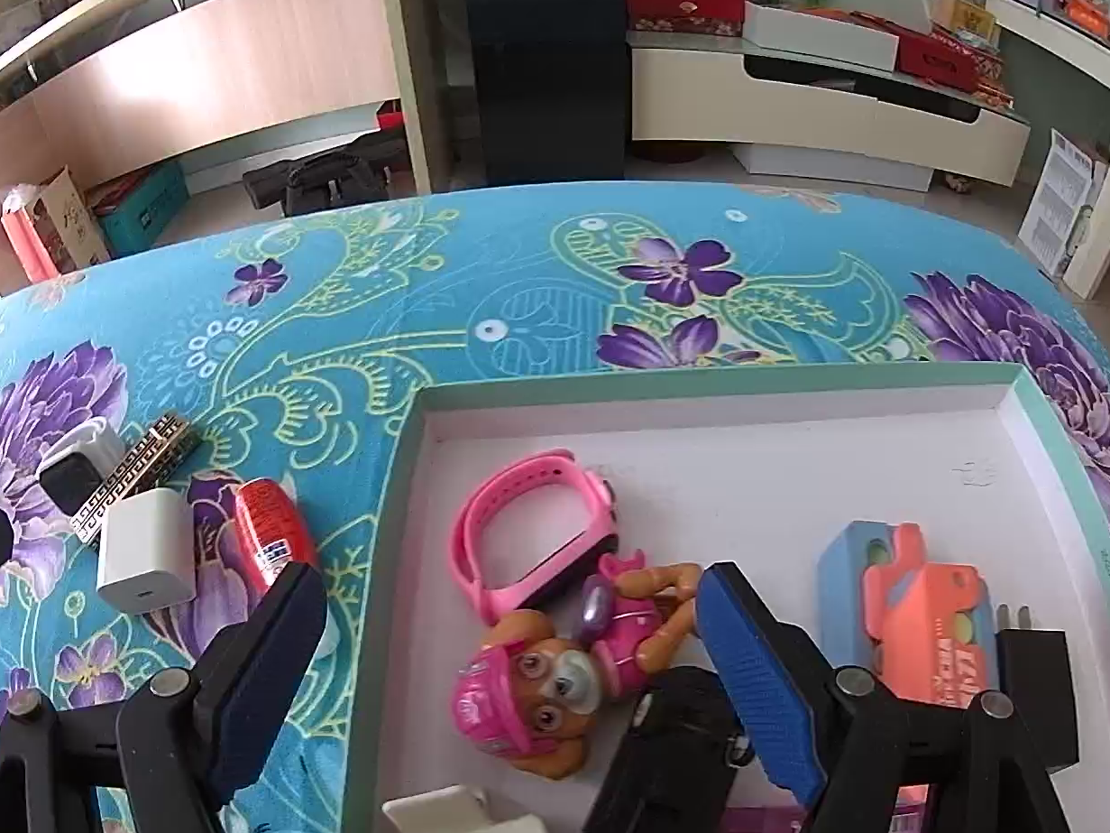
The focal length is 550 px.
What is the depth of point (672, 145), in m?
1.241
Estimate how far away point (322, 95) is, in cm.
115.2
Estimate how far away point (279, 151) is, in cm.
141.8
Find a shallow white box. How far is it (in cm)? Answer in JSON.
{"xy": [722, 463], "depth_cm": 20.4}
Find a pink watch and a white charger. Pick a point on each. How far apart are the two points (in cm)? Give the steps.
Pink watch: pixel (566, 569), depth ~ 16.5 cm
White charger: pixel (146, 541), depth ~ 18.1 cm
Offset in the image plane ~ 16.0 cm
Depth offset = 18.1 - 16.5 = 1.6 cm
Distance = sqrt(offset in the image plane**2 + depth offset**2) = sqrt(16.0**2 + 1.6**2) = 16.1 cm
